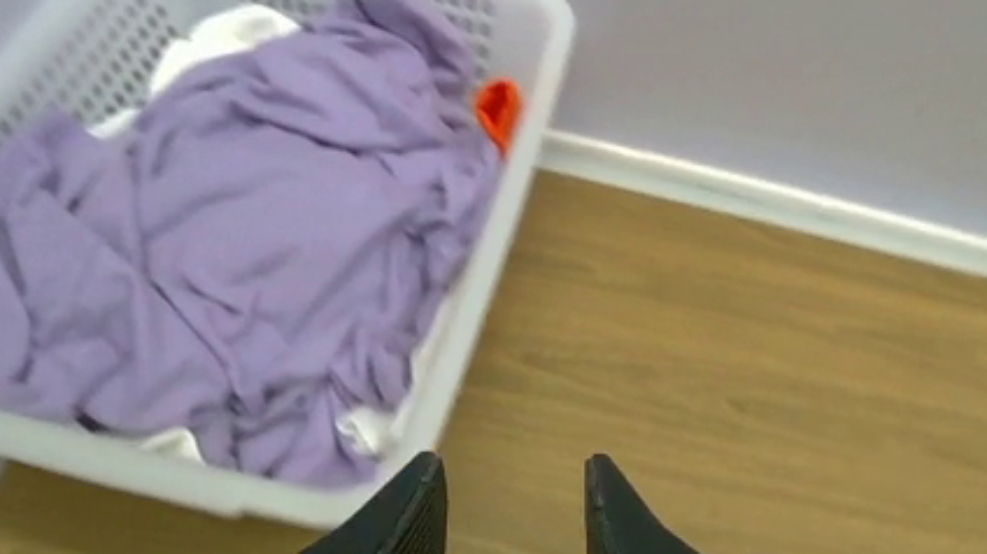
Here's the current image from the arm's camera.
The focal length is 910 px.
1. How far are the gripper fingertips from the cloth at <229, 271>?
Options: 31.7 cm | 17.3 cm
31.7 cm
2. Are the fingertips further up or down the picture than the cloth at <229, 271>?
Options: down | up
down
